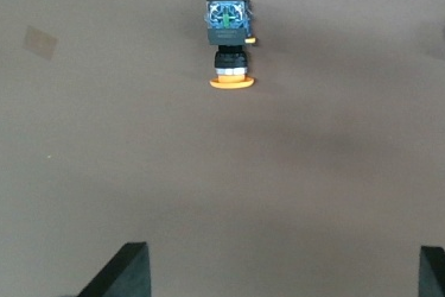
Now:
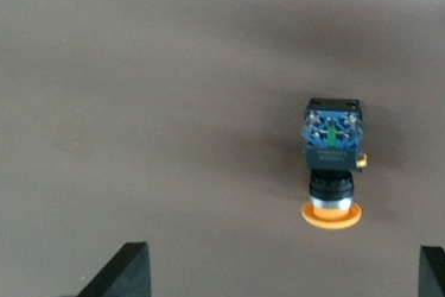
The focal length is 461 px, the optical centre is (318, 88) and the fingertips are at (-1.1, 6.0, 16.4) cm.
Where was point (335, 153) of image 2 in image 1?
[229, 32]
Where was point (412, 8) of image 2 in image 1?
out of view
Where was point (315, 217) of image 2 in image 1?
[218, 82]
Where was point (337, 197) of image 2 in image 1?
[233, 66]
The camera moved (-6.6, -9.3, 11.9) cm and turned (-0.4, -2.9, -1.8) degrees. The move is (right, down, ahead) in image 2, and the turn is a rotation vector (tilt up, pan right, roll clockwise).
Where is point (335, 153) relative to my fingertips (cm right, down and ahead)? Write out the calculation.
In image 1: (229, 32)
Lens distortion: small
Corrected for the turn = (229, 32) rotated by (0.4, 2.9, 1.8) degrees = (255, 27)
Shift in y = 27 - 153 = -126 px
Pixels from centre = 27 - 88 = -61 px
Depth = (focal length * move down - pixels from centre * move ahead) / shift = (461 * (-9.3) - (-61) * 11.9) / (-126) = (-4287.3 - (-725.9)) / (-126) = -3561.4 / (-126) = 28.3 cm
Right of the camera = (x - centre x) * depth / focal length = (335 - 318) * 28.3 / 461 = 1.0 cm
Down from the camera = (y - centre y) * depth / focal length = (153 - 88) * 28.3 / 461 = 4.0 cm
From the fingertips = (right, down, depth) - fingertips = (1.0, 4.0, 28.3) - (-1.1, 6.0, 16.4) = (2.1, -2.0, 11.9) cm
Between the fingers? no
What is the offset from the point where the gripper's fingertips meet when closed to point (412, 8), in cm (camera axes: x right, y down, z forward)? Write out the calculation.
In image 1: out of view, so can't triangulate
Depth by eye: about 28.3 cm
Right of the camera = (x - centre x) * depth / focal length = (412 - 318) * 28.3 / 461 = 5.8 cm
Down from the camera = (y - centre y) * depth / focal length = (8 - 88) * 28.3 / 461 = -4.9 cm
From the fingertips = (right, down, depth) - fingertips = (5.8, -4.9, 28.3) - (-1.1, 6.0, 16.4) = (6.9, -10.9, 11.9) cm
Between the fingers? no
